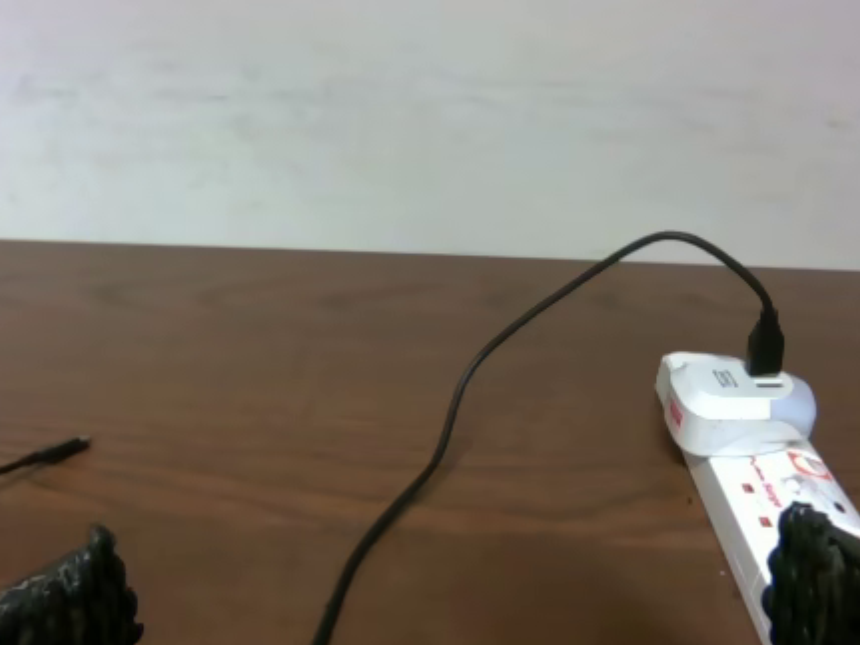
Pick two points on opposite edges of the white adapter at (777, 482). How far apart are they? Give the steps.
Physical size ≈ 6.6 cm
Edge pixels: (709, 513), (823, 463)
Apparent size = √((823 - 709)² + (513 - 463)²) = 124 px
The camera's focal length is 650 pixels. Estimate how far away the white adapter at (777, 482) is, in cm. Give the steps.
Distance = focal length · physical size / apparent size = 650 · 6.6 / 124 = 34.6 cm
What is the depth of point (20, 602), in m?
0.076
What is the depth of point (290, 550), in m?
0.314
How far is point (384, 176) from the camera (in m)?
0.589
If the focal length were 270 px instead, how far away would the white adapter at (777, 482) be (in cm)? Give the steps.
Distance = focal length · physical size / apparent size = 270 · 6.6 / 124 = 14.4 cm
